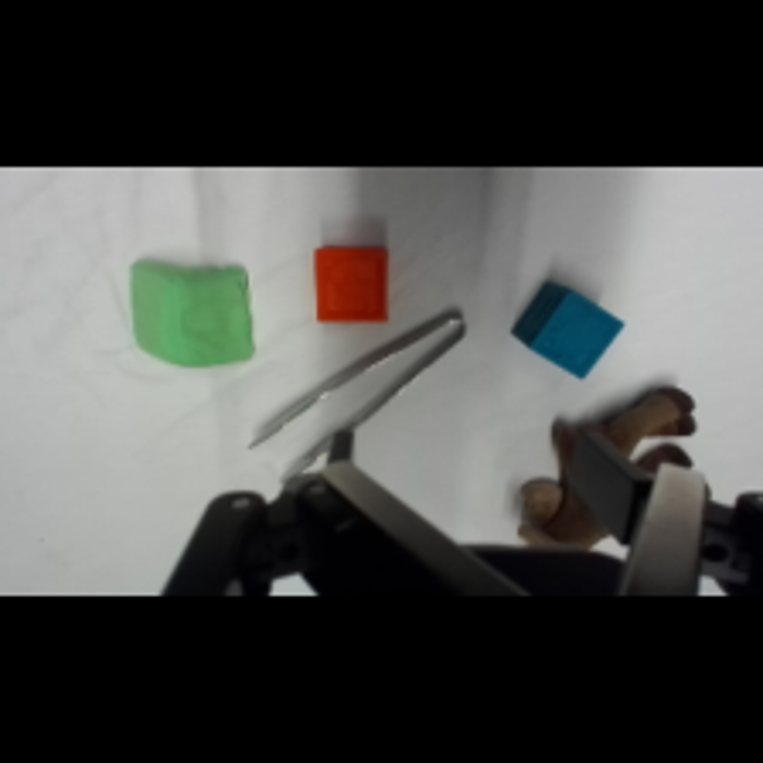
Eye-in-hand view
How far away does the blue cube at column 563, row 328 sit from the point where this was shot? about 13 inches
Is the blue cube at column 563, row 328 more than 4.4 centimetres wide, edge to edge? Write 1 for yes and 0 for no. 1
